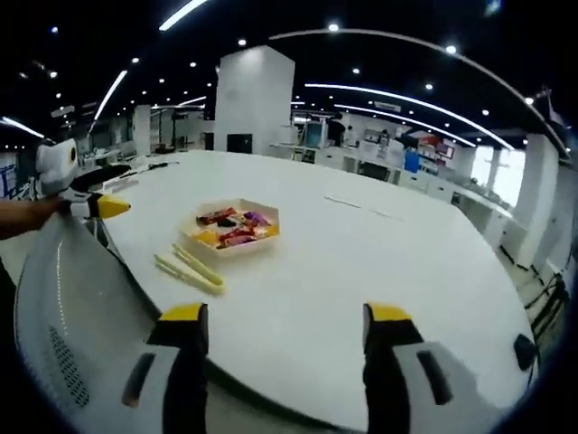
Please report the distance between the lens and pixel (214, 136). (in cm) 317.3 centimetres
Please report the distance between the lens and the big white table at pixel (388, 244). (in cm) 39.7 centimetres
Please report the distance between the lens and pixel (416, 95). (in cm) 306.3 centimetres
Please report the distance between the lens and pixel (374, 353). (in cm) 6.5 centimetres
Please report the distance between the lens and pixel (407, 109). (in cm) 417.5 centimetres
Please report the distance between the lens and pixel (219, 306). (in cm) 22.2 centimetres
